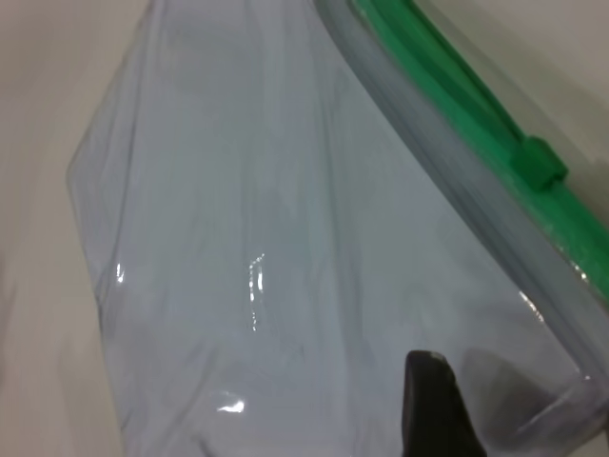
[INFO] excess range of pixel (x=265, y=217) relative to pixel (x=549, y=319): 8.6 centimetres
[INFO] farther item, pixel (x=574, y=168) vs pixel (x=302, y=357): pixel (x=302, y=357)
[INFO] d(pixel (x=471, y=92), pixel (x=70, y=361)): 29.4 centimetres
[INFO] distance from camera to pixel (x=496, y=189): 16.3 centimetres
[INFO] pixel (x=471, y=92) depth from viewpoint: 17.0 centimetres
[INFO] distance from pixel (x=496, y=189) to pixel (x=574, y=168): 2.1 centimetres
